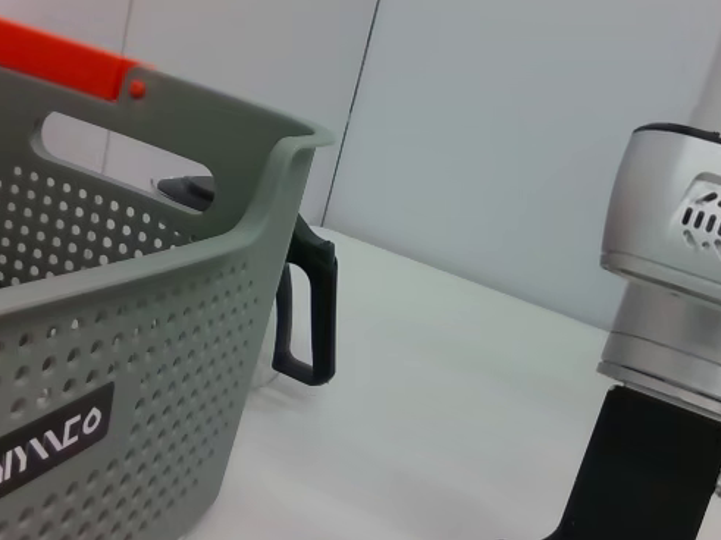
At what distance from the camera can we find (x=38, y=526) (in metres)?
0.283

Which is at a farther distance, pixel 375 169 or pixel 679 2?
pixel 375 169

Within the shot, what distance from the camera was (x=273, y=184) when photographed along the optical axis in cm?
34.5

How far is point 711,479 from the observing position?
1.004ft

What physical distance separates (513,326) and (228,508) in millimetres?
449

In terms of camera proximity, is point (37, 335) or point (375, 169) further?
point (375, 169)

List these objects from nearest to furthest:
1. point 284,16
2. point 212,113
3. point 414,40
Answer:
point 212,113 → point 284,16 → point 414,40

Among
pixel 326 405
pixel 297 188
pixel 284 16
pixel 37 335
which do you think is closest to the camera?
pixel 37 335

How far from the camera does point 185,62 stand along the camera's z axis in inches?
27.84

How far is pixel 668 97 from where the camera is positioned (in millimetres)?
846

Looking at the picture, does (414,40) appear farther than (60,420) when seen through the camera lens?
Yes

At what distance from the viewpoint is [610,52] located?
859 mm

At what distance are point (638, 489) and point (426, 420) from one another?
0.942 ft

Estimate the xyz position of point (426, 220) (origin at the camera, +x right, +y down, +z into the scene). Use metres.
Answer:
(0.071, -0.053, 0.962)

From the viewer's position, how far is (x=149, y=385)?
31.6 centimetres

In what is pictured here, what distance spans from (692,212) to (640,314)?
45mm

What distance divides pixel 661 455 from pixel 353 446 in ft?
0.823

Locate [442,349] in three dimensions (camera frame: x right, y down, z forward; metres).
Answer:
(0.067, 0.066, 0.728)

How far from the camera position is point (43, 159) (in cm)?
47.8

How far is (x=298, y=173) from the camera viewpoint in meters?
0.364

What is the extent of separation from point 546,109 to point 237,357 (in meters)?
0.593

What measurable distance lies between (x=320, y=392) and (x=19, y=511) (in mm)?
329

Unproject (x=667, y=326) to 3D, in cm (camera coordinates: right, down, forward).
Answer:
(10.8, 2.0, 31.4)
